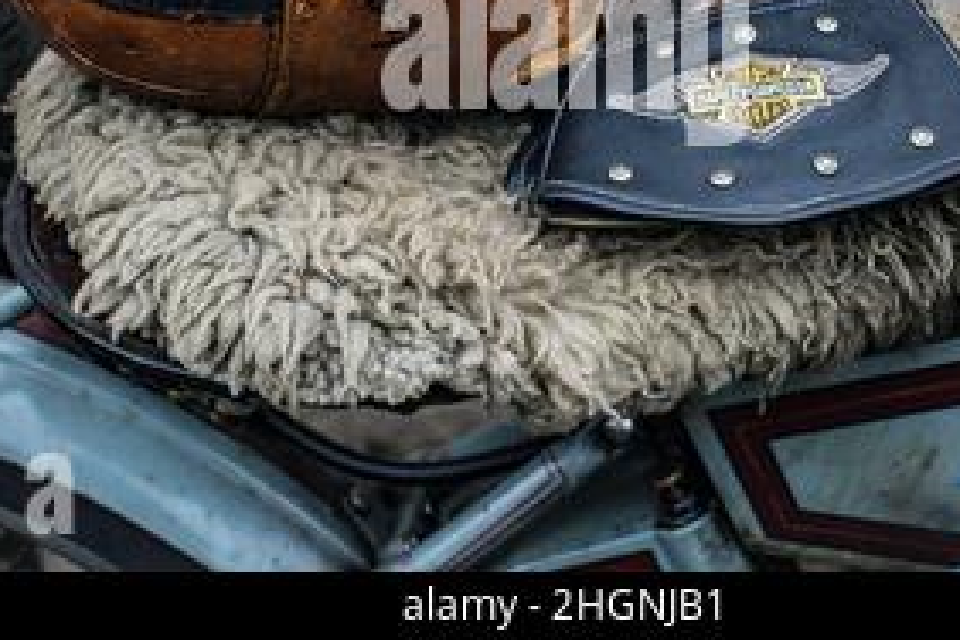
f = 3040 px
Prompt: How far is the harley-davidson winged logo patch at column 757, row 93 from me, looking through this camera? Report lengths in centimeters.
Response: 122.5 cm

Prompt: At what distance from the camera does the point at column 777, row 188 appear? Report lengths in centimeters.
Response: 119.7 cm

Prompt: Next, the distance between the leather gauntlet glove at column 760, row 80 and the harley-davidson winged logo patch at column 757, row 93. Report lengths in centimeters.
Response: 0.7 cm

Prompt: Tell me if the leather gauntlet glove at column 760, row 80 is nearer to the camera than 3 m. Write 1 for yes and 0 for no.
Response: 1

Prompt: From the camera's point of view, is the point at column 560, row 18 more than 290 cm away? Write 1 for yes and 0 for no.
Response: 0

